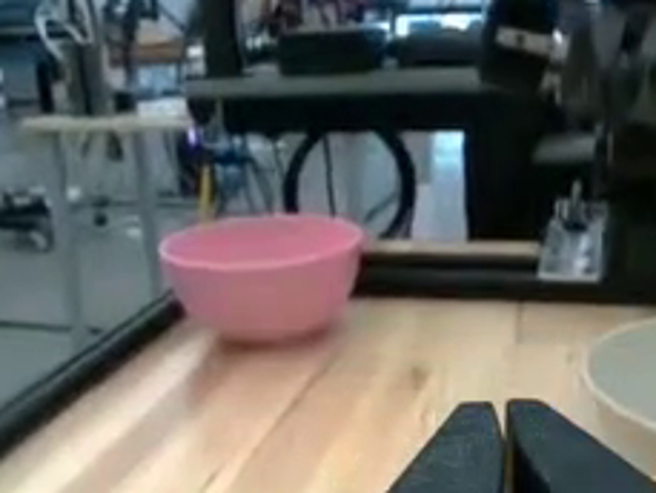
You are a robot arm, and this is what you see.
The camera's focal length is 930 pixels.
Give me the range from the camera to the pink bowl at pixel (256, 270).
63.6 cm
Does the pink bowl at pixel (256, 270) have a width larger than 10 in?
nope
